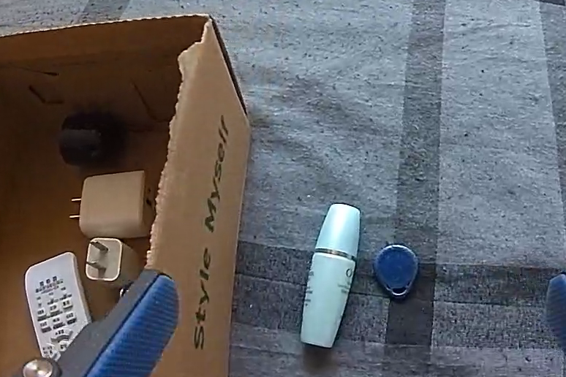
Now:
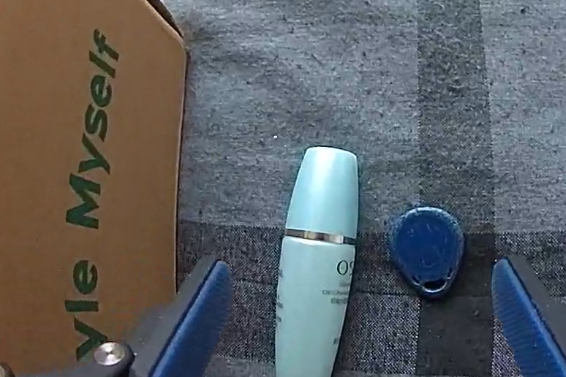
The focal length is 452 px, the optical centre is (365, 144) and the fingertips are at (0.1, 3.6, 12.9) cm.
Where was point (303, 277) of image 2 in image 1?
[327, 276]
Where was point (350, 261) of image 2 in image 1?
[352, 272]
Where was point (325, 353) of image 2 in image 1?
[333, 326]
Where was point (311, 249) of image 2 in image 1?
[334, 261]
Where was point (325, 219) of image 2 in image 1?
[341, 245]
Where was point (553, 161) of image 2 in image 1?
[474, 225]
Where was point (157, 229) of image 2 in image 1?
[231, 242]
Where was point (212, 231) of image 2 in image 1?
[262, 249]
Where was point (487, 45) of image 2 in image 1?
[441, 155]
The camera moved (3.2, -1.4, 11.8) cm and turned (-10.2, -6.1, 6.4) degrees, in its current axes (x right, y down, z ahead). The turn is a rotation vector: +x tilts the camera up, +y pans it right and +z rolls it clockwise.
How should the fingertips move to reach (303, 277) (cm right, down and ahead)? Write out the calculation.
In image 1: (327, 276)
Lens distortion: small
Corrected for the turn = (327, 276) rotated by (10.2, 6.1, -6.4) degrees = (386, 193)
Disparity in y = 193 - 277 = -84 px
Pixels from centre = 193 - 144 = 49 px
Depth = (focal length * move down - pixels from centre * move ahead) / disparity = (452 * (-1.4) - 49 * 11.8) / (-84) = (-632.8 - 578.2) / (-84) = -1211 / (-84) = 14.4 cm
Right of the camera ~ -2.1 cm
Down from the camera ~ 4.4 cm
Offset = (right, down, depth) - fingertips = (-2.1, 4.4, 14.4) - (0.1, 3.6, 12.9) = (-2.2, 0.8, 1.5) cm
Is that point where the fingertips would close? maybe
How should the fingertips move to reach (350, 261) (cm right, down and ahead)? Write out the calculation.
In image 1: (352, 272)
Lens distortion: small
Corrected for the turn = (352, 272) rotated by (10.2, 6.1, -6.4) degrees = (409, 187)
Disparity in y = 187 - 261 = -74 px
Pixels from centre = 187 - 144 = 43 px
Depth = (focal length * move down - pixels from centre * move ahead) / disparity = (452 * (-1.4) - 43 * 11.8) / (-74) = (-632.8 - 507.4) / (-74) = -1140.2 / (-74) = 15.4 cm
Right of the camera = (x - centre x) * depth / focal length = (350 - 365) * 15.4 / 452 = -0.5 cm
Down from the camera = (y - centre y) * depth / focal length = (261 - 144) * 15.4 / 452 = 4.0 cm
Offset = (right, down, depth) - fingertips = (-0.5, 4.0, 15.4) - (0.1, 3.6, 12.9) = (-0.6, 0.4, 2.5) cm
Is that point where the fingertips would close? no
